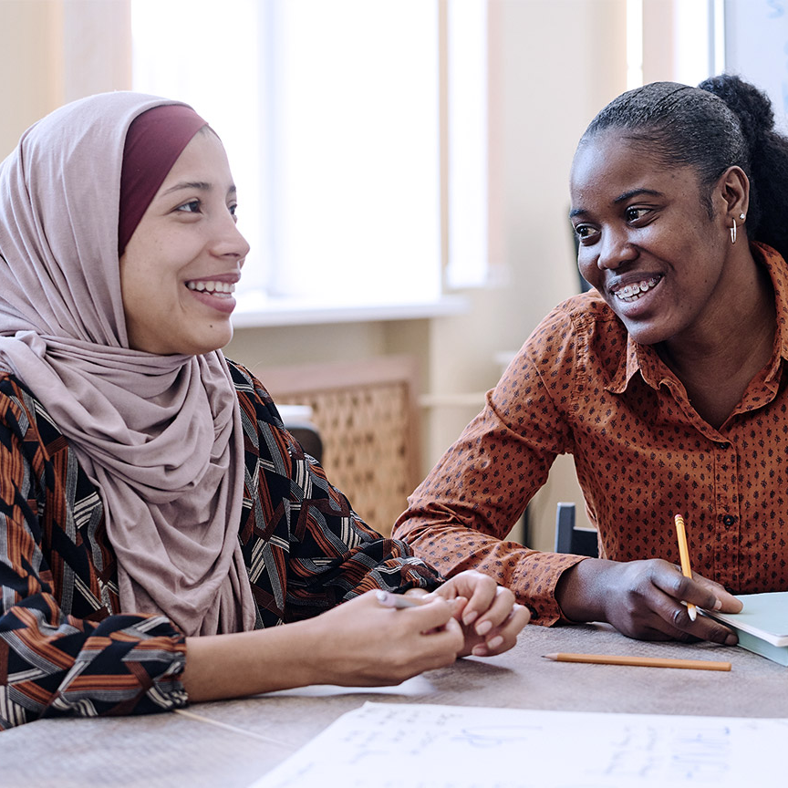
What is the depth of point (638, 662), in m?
1.111
